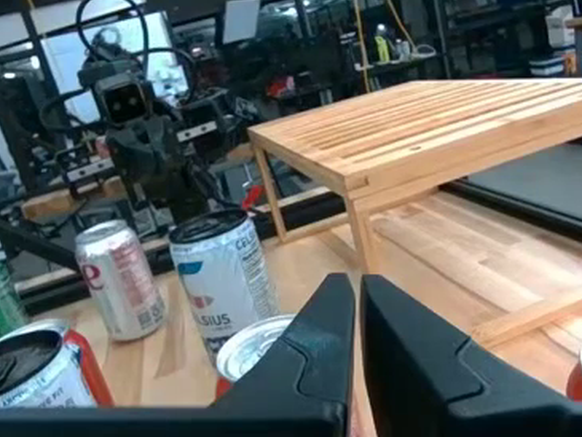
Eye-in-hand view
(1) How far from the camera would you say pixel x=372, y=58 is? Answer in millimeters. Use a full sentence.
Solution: Looking through the camera, pixel x=372, y=58 is about 3160 mm away.
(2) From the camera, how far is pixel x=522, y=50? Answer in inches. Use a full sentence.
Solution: Relative to the camera, pixel x=522, y=50 sits at a depth of 142.6 in.
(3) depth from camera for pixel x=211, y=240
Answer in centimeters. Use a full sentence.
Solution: The camera is separated from pixel x=211, y=240 by 34.7 cm.
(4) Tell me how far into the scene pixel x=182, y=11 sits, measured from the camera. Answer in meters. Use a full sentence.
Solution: Relative to the camera, pixel x=182, y=11 sits at a depth of 3.190 m.
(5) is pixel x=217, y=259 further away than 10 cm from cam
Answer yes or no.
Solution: Yes
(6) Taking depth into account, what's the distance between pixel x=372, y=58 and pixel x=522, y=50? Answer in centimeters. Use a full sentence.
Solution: The segment joining pixel x=372, y=58 and pixel x=522, y=50 has a length of 127.0 cm.
